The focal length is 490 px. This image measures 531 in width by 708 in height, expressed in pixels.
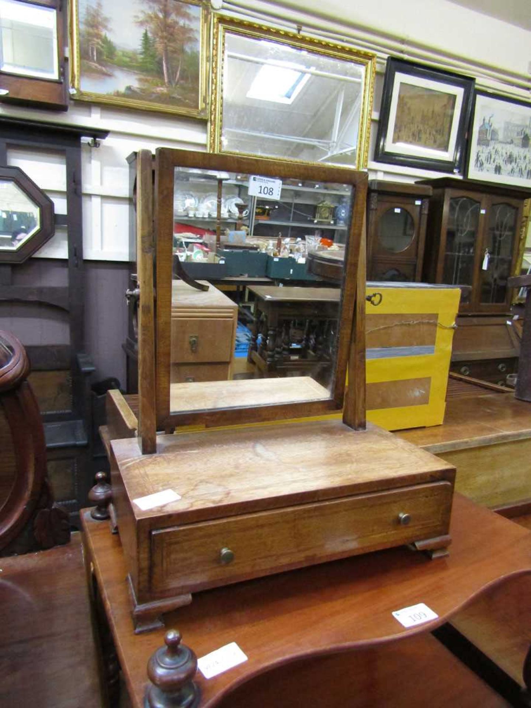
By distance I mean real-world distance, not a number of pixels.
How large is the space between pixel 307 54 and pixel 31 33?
1.23 metres

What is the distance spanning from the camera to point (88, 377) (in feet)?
6.68

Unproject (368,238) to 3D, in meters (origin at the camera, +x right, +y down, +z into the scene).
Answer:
(0.49, -0.55, 2.38)

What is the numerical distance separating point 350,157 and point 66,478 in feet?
6.86

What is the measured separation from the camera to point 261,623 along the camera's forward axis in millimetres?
714

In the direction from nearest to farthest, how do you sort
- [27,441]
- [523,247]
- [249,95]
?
[27,441], [249,95], [523,247]

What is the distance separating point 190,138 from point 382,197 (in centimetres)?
94

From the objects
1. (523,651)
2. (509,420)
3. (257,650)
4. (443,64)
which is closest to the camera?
(257,650)

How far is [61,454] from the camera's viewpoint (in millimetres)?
1999

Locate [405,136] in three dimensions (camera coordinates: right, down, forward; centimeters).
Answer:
(77, -120, 272)

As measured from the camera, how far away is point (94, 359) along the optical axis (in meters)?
2.33

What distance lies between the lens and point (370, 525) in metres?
0.84

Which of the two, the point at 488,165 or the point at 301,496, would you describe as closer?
the point at 301,496

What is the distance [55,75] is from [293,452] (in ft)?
6.07

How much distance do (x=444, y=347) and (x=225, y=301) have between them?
2.60 ft

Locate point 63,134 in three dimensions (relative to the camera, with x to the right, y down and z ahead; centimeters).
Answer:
(-80, -87, 196)

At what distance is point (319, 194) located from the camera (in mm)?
1004

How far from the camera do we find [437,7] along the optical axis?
2.71 m

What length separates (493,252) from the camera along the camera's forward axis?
276 centimetres

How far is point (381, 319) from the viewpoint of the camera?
4.61ft

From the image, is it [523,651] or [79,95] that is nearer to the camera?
[523,651]

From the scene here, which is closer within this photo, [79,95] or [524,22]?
[79,95]

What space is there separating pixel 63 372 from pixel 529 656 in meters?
1.92
